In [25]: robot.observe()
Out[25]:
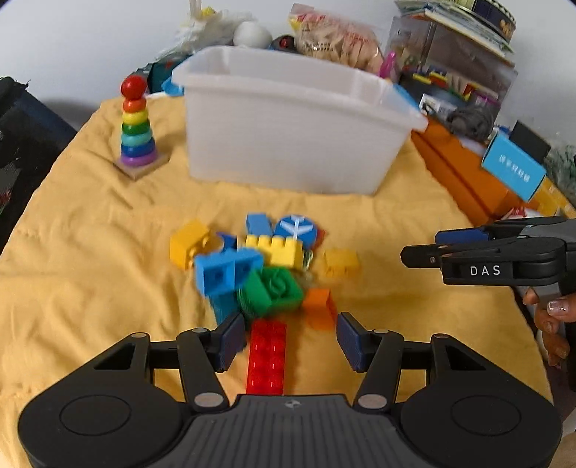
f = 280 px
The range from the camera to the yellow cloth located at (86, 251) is 20.7 cm.
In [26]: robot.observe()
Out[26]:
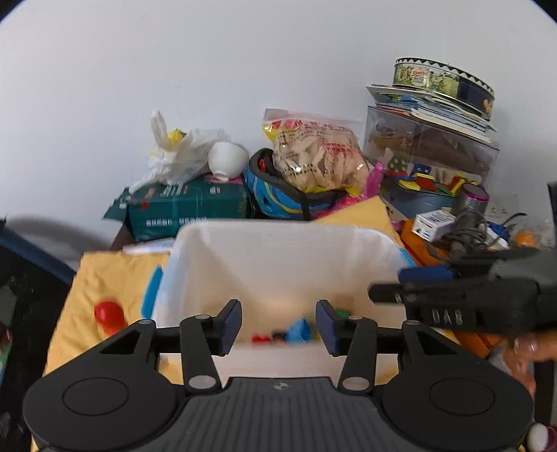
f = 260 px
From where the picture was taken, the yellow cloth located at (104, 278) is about 34.7 cm away.
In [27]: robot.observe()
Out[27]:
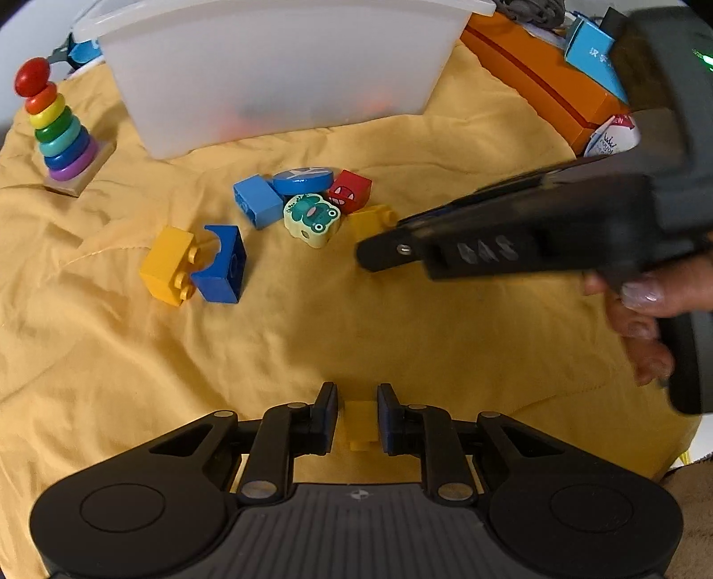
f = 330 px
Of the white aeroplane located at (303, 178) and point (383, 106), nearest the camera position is the white aeroplane located at (303, 178).
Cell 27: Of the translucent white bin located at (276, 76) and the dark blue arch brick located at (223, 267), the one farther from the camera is the translucent white bin.
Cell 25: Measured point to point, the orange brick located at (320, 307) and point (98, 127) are 42.0 cm apart.
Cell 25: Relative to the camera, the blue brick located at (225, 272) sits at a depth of 18.7 cm.
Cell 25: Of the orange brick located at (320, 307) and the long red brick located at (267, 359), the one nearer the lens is the long red brick.
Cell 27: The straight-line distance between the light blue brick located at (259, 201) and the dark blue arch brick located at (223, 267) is 5.5 cm.
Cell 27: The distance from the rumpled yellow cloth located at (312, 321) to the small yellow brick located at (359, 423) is 5.9 cm.
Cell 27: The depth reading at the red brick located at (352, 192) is 18.7 cm.
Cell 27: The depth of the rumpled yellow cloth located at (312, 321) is 17.4 cm.
